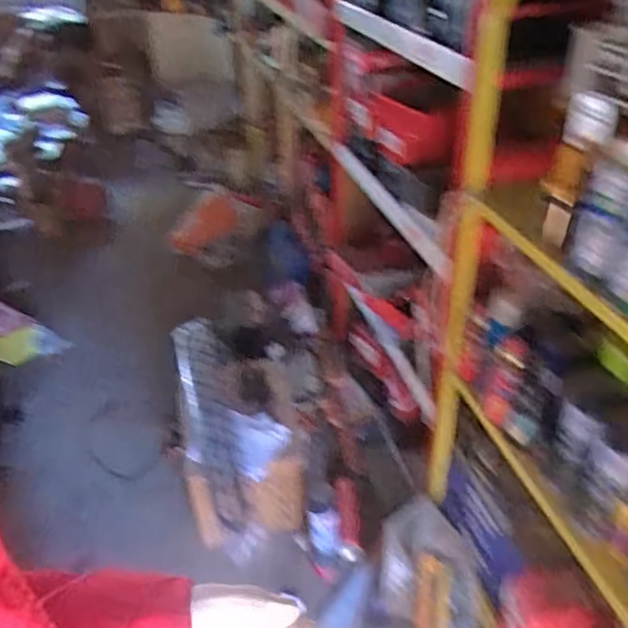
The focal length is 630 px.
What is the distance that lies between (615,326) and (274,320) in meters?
1.385

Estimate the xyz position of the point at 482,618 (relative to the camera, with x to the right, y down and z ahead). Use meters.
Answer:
(0.361, 0.650, 1.350)

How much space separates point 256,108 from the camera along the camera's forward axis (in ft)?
8.322

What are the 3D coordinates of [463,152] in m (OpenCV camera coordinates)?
(0.274, -0.298, 1.162)

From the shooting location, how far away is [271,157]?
8.818ft

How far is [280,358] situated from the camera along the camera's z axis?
6.169 ft

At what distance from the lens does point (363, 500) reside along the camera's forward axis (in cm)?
177.8

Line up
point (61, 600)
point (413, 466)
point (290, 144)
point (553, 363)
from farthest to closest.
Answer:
1. point (290, 144)
2. point (413, 466)
3. point (553, 363)
4. point (61, 600)

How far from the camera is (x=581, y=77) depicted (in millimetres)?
844

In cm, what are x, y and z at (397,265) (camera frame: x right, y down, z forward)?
(21.8, -12.7, 165.9)

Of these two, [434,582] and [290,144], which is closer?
[434,582]

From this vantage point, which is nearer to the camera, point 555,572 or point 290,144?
point 555,572

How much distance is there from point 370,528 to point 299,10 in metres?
1.456

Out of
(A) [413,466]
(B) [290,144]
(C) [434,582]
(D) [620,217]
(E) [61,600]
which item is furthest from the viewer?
(B) [290,144]

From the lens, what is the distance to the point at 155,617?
385 millimetres

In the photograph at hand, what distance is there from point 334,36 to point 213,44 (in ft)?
3.945

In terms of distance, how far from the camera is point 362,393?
1870 mm

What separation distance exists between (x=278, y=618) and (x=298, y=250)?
2075 mm

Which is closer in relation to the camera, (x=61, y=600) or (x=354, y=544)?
(x=61, y=600)

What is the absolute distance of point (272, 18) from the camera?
2046 mm

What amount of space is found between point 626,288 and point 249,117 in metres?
2.132

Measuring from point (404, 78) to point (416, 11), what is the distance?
132mm

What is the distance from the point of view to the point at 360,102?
4.780 feet
